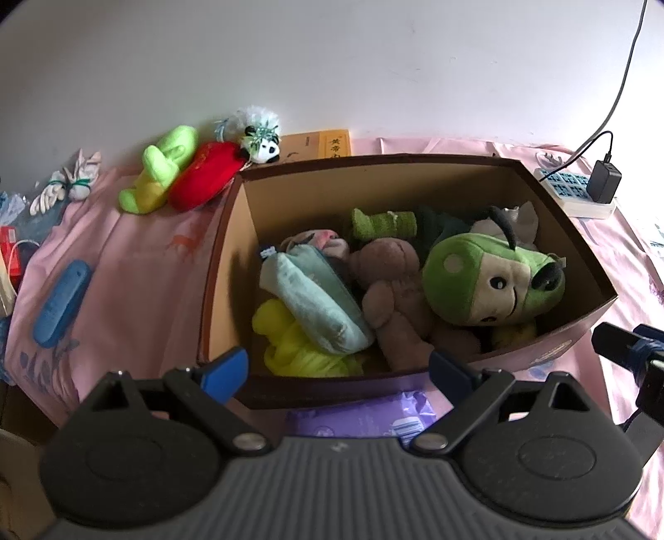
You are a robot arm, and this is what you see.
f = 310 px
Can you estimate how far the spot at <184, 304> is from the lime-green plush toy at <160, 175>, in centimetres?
21.3 cm
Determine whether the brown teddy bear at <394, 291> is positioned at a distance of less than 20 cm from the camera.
Nope
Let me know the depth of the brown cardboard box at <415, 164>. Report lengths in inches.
11.8 in
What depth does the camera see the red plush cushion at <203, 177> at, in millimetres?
409 mm
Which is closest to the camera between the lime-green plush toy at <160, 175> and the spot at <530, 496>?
The spot at <530, 496>
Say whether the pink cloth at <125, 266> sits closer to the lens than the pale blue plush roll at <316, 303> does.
Nope
